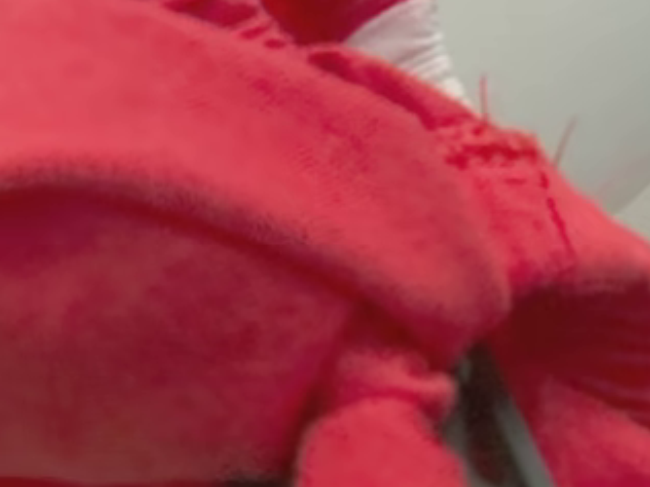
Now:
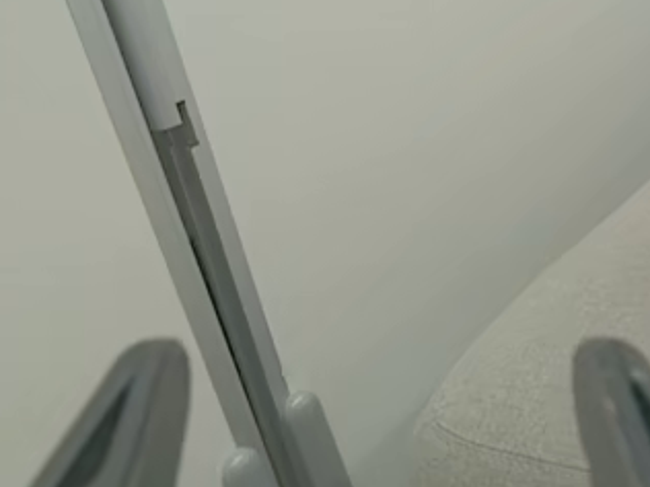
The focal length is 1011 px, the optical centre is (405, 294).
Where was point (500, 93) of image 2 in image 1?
[511, 95]
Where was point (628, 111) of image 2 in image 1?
[638, 113]
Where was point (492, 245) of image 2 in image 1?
hidden
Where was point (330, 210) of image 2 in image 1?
hidden
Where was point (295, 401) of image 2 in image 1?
hidden
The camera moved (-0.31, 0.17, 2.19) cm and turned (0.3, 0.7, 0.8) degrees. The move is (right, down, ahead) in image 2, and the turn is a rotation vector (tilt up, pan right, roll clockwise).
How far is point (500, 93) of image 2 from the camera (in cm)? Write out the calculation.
Match in image 1: (511, 95)
Lens distortion: small
Without the rotation = (511, 95) rotated by (-0.3, -0.7, -0.8) degrees = (496, 99)
Parallax in y = 99 - 93 = 6 px, too small to triangulate
Depth by eye ≈ 104.7 cm
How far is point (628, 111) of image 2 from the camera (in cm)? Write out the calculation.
Match in image 1: (638, 113)
Lens distortion: small
Without the rotation = (638, 113) rotated by (-0.3, -0.7, -0.8) degrees = (622, 116)
Parallax in x = 622 - 628 = -6 px, too small to triangulate
Depth by eye ≈ 126.4 cm
